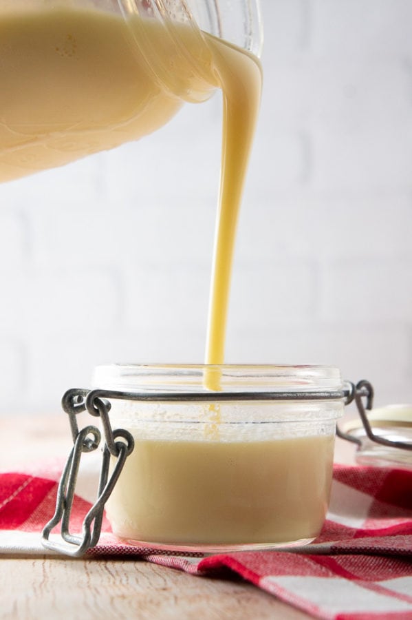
Input: i need the depth for the jar lip located at 218,372
Output: 52.3 cm.
Input: what depth is the creamy yellow liquid located at 222,491 at
Output: 51.1 cm.
Input: I'd like to know the distance between the jar lip located at 218,372 and the metal wire bail clasp located at 72,468.
Output: 6.8 cm.
Input: Range to the metal wire bail clasp?
Output: 50.8 cm.
Input: Depth to the surface at 249,509, please.
Output: 51.3 cm.
Input: How far back from the lens is the surface at 151,5?
Output: 55.3 cm.
